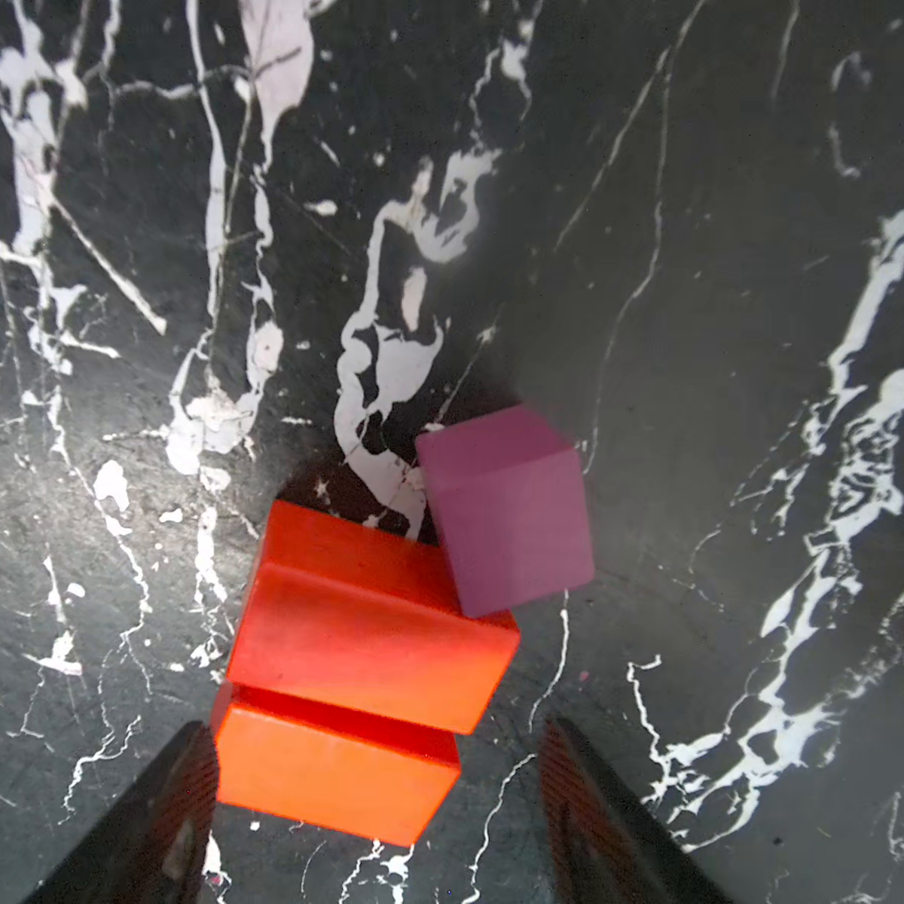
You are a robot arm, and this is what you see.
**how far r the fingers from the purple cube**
4.6 centimeters

